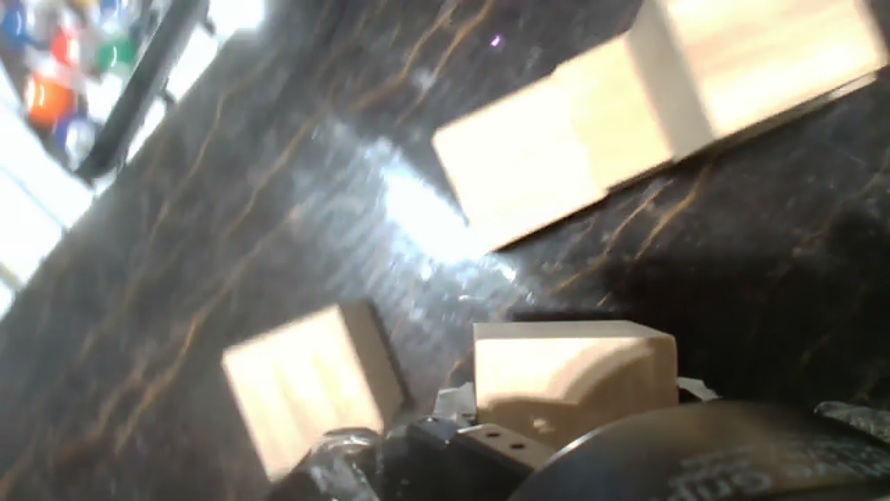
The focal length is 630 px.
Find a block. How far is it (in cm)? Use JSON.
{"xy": [310, 373], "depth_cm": 29.0}
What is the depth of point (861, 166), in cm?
32.4
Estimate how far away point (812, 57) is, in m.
0.215
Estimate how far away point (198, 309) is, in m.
0.354
